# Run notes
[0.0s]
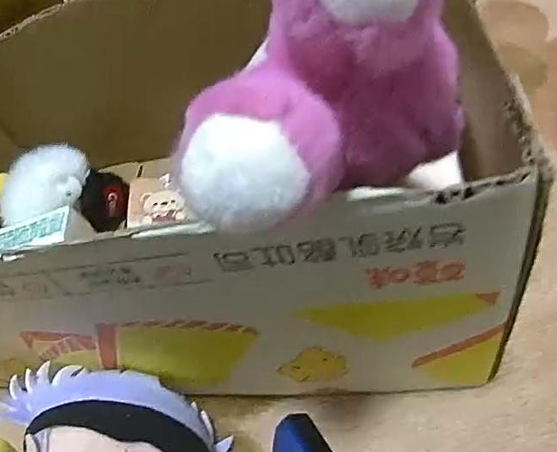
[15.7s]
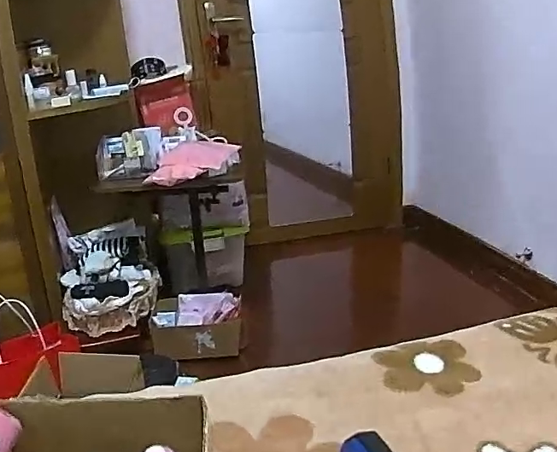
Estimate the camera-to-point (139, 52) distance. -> 181.3cm.
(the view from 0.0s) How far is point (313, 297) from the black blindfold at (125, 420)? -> 7.3cm.
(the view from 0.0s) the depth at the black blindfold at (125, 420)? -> 15.1cm.
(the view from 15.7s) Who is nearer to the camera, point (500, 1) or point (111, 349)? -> Point (111, 349).
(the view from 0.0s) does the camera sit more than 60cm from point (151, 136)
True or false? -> False.
